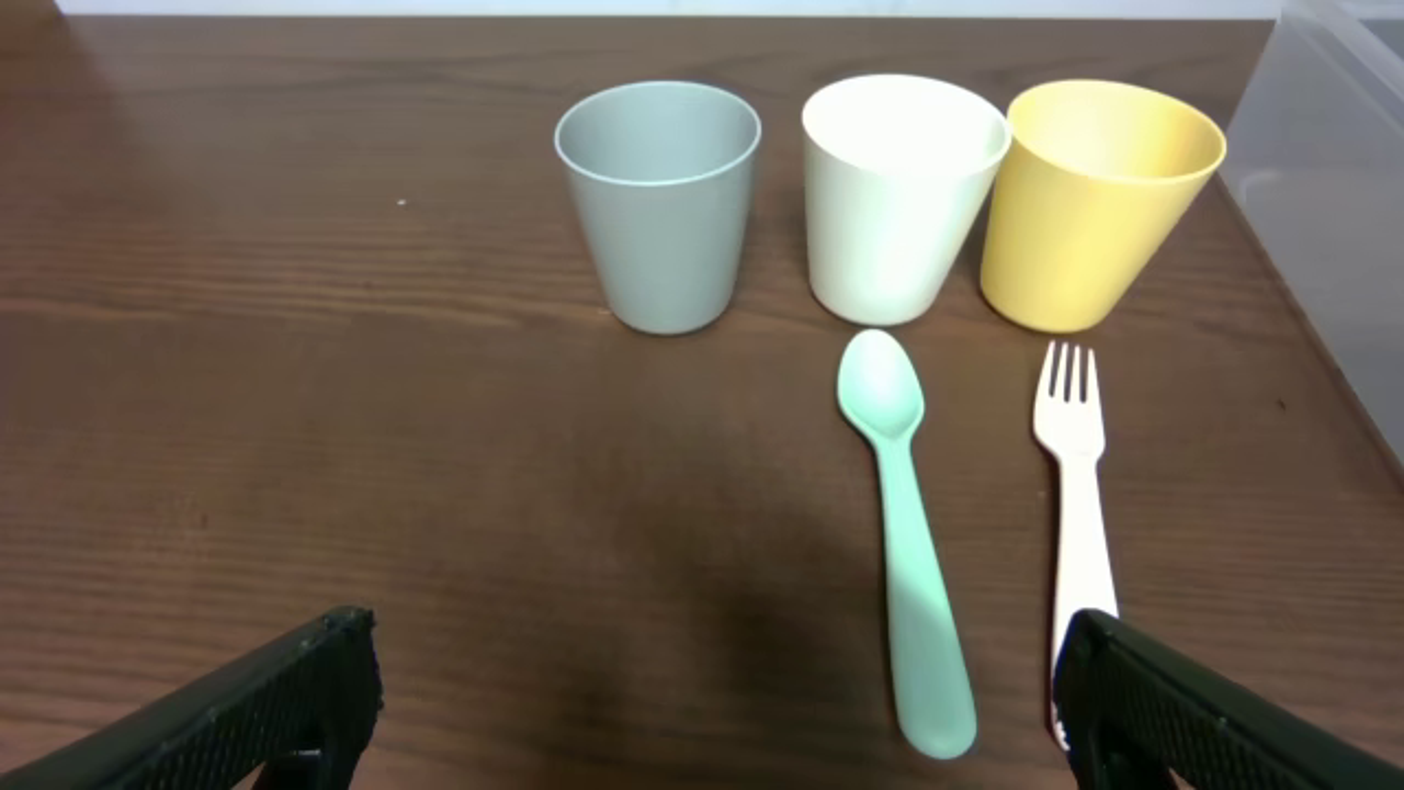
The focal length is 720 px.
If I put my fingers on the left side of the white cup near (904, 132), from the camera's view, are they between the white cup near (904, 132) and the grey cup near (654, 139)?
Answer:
Yes.
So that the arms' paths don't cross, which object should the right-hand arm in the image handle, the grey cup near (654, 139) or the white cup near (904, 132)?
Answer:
The white cup.
